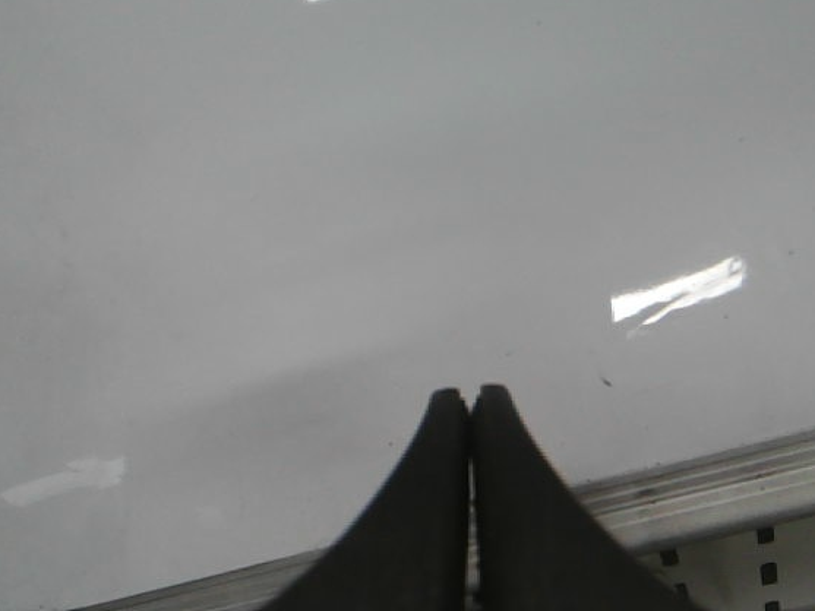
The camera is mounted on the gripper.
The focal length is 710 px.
Question: Can you tell how far the ledge at column 752, row 474 is from the camera?
[A] 0.098 m
[B] 0.187 m
Answer: [B]

Question: Vertical misalignment, gripper frame, to the ledge at column 752, row 474: how much and which way?
[A] down: 0.051 m
[B] up: 0.051 m
Answer: [A]

Question: Can you see if the ledge at column 752, row 474 is left of the fingertips?
[A] No
[B] Yes
Answer: [A]

